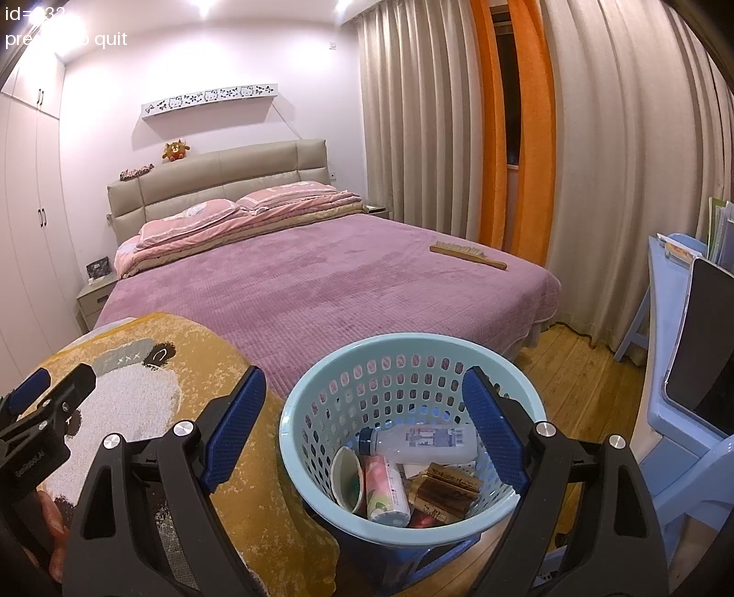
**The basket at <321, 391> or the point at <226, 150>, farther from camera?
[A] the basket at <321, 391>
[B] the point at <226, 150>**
[B] the point at <226, 150>

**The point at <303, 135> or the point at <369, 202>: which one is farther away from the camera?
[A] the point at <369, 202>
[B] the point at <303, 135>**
[A] the point at <369, 202>

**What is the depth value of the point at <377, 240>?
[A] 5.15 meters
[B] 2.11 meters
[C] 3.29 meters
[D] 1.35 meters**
[D] 1.35 meters

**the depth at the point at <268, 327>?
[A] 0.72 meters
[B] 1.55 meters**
[A] 0.72 meters

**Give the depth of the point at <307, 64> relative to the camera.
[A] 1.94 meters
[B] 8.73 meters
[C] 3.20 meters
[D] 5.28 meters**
[A] 1.94 meters

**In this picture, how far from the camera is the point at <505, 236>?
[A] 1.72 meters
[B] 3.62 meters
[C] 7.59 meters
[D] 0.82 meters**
[A] 1.72 meters

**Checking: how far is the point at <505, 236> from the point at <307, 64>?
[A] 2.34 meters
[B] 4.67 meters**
[A] 2.34 meters

